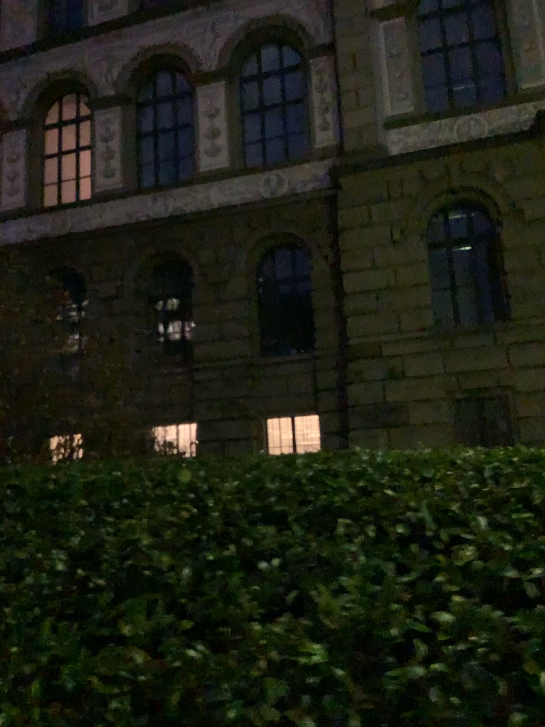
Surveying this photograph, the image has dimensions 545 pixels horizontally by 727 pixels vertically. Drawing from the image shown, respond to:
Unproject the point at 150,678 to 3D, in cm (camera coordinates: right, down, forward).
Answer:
(-27, 73, 138)

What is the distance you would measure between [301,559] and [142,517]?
0.54 metres

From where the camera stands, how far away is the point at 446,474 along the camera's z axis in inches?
79.4

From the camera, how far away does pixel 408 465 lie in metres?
2.15

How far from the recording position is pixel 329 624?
4.54ft

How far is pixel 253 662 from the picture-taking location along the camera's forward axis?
135 cm

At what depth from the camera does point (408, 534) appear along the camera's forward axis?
1.77 metres

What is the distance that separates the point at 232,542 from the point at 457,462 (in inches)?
33.7

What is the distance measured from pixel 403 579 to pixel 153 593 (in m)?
0.67

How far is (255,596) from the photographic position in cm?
156

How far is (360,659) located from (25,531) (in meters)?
1.20

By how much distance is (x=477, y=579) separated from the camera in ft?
4.82

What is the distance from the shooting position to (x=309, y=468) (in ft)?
7.45

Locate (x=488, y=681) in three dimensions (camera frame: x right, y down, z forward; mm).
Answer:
(433, 650, 1216)

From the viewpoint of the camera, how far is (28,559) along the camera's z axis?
182 centimetres

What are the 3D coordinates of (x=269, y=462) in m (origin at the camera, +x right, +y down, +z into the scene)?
(-0.01, 0.43, 2.44)

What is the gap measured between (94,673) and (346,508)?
0.85 m
